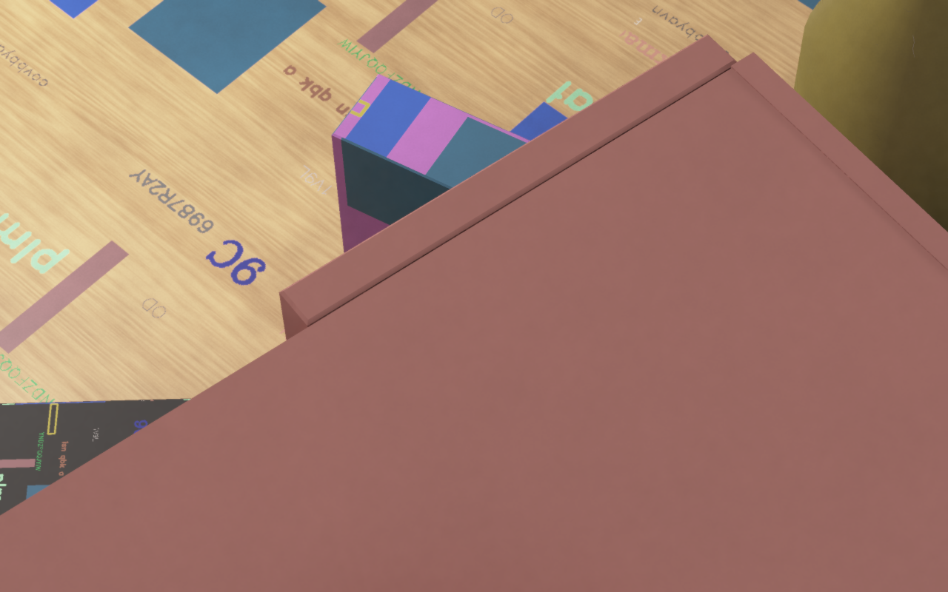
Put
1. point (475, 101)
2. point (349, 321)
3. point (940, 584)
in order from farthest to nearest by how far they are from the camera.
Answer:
point (475, 101) > point (349, 321) > point (940, 584)

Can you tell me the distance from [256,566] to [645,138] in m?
0.172

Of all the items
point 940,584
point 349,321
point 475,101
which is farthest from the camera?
point 475,101

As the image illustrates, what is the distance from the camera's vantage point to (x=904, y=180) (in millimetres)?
889

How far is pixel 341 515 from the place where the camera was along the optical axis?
22.03 inches

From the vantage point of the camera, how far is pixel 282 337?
42.95 inches

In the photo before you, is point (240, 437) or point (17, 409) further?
point (17, 409)

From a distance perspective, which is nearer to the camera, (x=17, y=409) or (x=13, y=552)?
(x=13, y=552)

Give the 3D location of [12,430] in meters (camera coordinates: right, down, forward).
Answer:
(-0.210, 0.061, 0.991)

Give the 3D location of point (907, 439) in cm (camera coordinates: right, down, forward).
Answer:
(11.4, 3.8, 57.0)

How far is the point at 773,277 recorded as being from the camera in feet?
1.967

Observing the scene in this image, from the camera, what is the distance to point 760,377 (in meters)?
0.581

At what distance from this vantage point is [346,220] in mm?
978

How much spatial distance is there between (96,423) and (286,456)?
1.447 ft

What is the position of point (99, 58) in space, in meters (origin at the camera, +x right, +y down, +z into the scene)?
(-0.206, -0.131, 1.194)

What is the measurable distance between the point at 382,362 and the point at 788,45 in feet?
2.160

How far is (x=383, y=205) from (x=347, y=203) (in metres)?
0.022

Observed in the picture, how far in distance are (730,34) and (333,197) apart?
24.2 cm

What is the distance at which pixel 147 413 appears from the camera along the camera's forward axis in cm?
99.5

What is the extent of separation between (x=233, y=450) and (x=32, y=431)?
443 millimetres

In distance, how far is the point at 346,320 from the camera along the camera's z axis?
1.946 ft

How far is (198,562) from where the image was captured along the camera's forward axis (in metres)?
0.553
